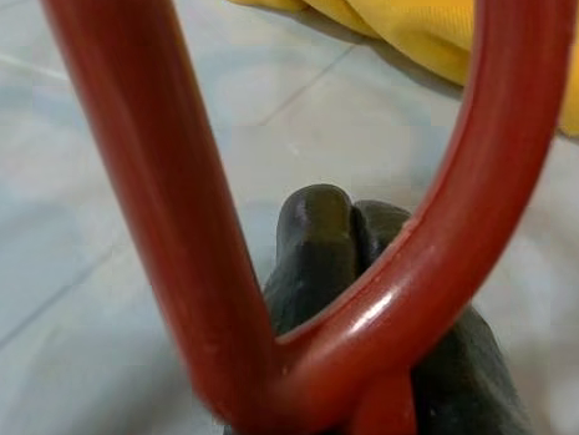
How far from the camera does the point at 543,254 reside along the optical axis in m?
0.118

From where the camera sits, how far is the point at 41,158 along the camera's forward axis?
0.459 feet

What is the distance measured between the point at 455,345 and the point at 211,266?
0.107ft

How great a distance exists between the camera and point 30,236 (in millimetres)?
122

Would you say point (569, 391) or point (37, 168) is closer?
point (569, 391)

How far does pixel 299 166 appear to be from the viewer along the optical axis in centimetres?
13.9

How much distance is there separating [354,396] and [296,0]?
0.172 meters

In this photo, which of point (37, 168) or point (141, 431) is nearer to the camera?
point (141, 431)

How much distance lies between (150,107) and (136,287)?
7.1cm

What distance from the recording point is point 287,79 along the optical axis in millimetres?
169

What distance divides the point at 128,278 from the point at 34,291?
1.9 centimetres

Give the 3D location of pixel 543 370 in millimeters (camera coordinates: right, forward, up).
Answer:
(50, 100, -30)

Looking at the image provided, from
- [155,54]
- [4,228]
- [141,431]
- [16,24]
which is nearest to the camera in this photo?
[155,54]

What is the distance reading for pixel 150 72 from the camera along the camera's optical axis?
0.049 meters

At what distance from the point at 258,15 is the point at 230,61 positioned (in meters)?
0.036

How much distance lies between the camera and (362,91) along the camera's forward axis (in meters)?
0.164

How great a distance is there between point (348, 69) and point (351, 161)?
0.159ft

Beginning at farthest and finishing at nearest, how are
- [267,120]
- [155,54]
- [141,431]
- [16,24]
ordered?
[16,24], [267,120], [141,431], [155,54]

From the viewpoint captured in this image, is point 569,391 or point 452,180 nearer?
point 452,180

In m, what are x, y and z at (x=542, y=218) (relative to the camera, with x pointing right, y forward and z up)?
(0.065, 0.126, 0.000)

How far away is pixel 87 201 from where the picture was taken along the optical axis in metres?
0.130

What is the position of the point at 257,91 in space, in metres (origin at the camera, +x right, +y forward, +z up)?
(-0.010, 0.164, 0.041)

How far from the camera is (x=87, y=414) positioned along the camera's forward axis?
0.310 feet
